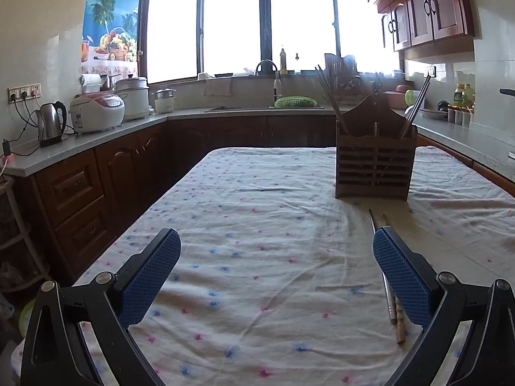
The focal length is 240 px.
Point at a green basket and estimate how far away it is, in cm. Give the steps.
Pixel: (286, 102)
Edges: (274, 102), (316, 101)
Size in pixels = √((316 − 274)² + (102 − 101)²) = 42 px
Physical size ≈ 28.6 cm
Distance = focal length × physical size / size in pixels = 240 × 28.6 / 42 = 163.4 cm
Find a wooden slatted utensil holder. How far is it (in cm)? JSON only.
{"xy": [373, 161], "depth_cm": 38.2}
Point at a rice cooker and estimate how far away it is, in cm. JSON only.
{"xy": [100, 111], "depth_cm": 94.8}
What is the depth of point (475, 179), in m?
0.429
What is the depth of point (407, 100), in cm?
131.5
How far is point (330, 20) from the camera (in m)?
1.888
